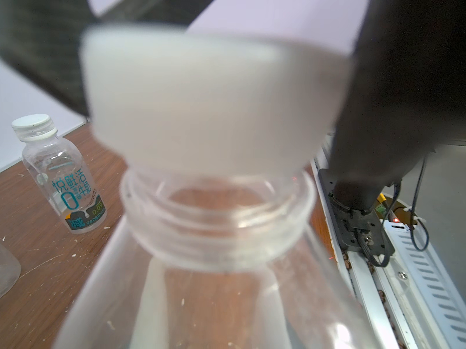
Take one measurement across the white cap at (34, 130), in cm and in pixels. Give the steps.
Physical size ≈ 3.3 cm
Opposite edges: (31, 114), (37, 140)
Size in pixels = √((37 − 31)² + (140 − 114)²) = 27 px
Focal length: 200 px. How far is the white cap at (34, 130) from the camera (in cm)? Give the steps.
Depth = focal length × physical size ÷ size in pixels = 200 × 3.3 ÷ 27 = 24.4 cm
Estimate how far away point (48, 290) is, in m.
0.249
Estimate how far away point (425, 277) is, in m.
0.255
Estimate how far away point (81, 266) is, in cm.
27.3
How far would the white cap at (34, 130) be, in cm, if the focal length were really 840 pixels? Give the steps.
Depth = focal length × physical size ÷ size in pixels = 840 × 3.3 ÷ 27 = 102.7 cm
